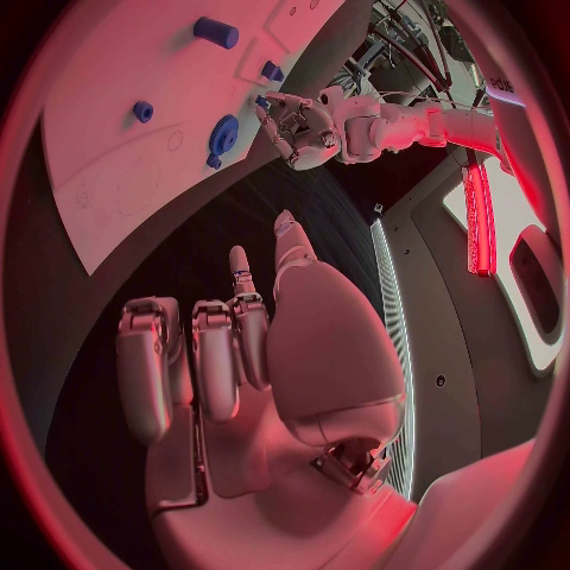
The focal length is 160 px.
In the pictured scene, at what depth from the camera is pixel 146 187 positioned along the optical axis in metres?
0.14

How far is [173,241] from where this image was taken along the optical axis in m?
0.29

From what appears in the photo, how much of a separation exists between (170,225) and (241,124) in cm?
21.1

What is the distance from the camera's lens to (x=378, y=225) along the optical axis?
104.30 inches

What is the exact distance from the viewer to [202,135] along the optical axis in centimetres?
17.4

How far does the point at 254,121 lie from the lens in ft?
0.88

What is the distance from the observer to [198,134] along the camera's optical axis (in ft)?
0.55

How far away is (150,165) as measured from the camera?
0.13 meters

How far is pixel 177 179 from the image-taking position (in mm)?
190

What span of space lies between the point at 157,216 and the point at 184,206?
7.8 cm

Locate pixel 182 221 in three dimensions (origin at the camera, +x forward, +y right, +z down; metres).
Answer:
(0.305, -0.218, -0.112)

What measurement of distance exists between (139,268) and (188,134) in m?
0.21

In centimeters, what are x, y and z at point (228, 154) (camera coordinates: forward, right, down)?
(28.2, -10.9, -21.6)

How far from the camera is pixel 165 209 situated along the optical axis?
0.24m

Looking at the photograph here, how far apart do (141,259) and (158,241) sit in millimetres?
44

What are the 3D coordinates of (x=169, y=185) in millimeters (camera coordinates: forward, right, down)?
(182, -161, -114)

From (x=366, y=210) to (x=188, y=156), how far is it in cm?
313.8
